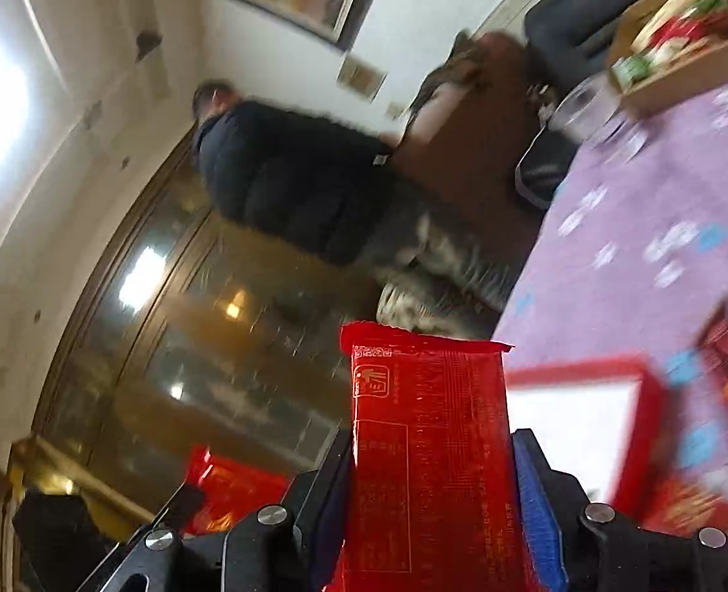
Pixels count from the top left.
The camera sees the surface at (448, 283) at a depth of 1.36m.
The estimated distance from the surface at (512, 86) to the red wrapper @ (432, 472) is 1.61m.
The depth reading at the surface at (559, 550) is 0.06m.
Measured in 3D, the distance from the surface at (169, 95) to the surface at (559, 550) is 3.62m.
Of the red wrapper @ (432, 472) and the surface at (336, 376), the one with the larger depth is the surface at (336, 376).
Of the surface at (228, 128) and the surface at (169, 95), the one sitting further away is the surface at (169, 95).
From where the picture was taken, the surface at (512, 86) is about 1.34m away.
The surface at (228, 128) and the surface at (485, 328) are 1.11m apart.
